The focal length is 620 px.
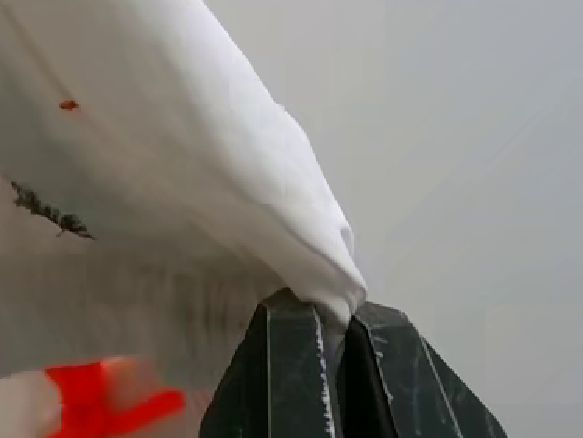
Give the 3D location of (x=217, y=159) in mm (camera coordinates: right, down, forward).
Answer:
(-9, -7, 74)

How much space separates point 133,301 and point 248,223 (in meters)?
0.040

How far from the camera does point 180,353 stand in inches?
4.27

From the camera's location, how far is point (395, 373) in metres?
0.068

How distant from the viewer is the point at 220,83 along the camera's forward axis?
72 mm

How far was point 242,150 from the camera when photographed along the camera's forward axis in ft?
0.243

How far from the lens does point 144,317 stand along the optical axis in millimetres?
109

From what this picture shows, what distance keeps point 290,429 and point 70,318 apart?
69 mm

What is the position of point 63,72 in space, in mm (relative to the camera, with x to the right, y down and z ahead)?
(-29, -19, 79)

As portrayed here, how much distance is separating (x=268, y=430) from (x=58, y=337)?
0.234 ft

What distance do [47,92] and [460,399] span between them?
0.217 ft

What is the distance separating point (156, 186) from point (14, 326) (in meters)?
0.054

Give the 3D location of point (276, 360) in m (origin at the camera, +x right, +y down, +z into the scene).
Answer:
(-0.002, 0.016, 0.069)

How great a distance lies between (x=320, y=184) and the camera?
81mm

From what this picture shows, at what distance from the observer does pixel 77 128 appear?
3.43 inches

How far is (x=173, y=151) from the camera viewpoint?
77 mm

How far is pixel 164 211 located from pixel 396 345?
0.041 m

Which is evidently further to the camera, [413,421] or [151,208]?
[151,208]

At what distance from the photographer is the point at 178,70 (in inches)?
2.78
